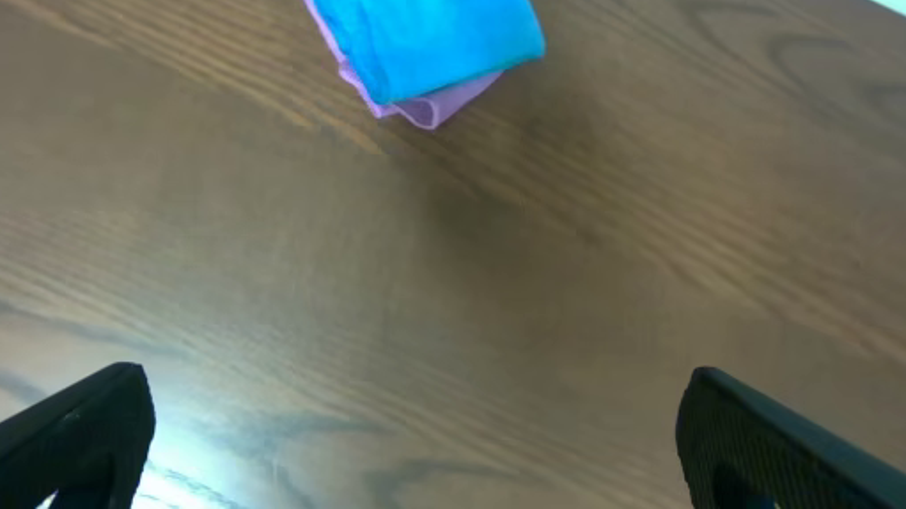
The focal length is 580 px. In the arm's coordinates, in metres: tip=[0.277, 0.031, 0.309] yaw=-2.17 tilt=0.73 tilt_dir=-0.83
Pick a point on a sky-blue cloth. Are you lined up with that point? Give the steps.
Sky-blue cloth: at (424, 4)
Where the gripper would land if lowered vertically: (316, 352)
Error right in the picture ≈ 0.061 m
Error up in the picture ≈ 0.238 m
Picture right, in the arm's axes = (cos(yaw), sin(yaw)) = (cos(-2.17), sin(-2.17)) = (-0.564, -0.826)
Picture up, in the arm's axes = (-sin(yaw), cos(yaw)) = (0.826, -0.564)
Move = error right · picture right + error up · picture up = 0.061 · (-0.564, -0.826) + 0.238 · (0.826, -0.564) = (0.162, -0.185) m
New position = tip + move = (0.277, 0.031) + (0.162, -0.185) = (0.439, -0.154) m
Distance to move = √(0.162² + (-0.185)²) = 0.246 m
Lined up (within 0.02 m)? 0.246 ≥ 0.02, so no
